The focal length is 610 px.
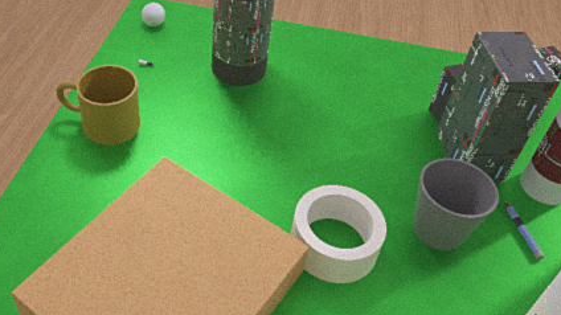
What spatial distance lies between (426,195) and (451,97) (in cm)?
19.5

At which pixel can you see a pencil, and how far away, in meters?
[524,232], 0.795 meters

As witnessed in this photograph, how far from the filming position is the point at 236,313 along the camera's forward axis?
0.625m

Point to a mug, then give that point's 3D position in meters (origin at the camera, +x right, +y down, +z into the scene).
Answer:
(106, 117), at (-0.230, -0.052, 0.779)

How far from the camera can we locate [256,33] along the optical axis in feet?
2.827

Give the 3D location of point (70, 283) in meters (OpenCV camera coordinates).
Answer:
(-0.218, 0.131, 0.620)

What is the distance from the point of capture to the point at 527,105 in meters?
0.748

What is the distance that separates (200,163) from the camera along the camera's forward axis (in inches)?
32.13

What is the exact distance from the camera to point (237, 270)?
0.657 meters

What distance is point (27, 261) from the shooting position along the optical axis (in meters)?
0.686

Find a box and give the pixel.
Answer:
(496, 102)

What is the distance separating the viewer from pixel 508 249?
0.785 meters

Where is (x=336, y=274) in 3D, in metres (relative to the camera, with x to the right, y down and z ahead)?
(0.060, 0.130, 0.710)

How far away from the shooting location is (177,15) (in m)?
1.036
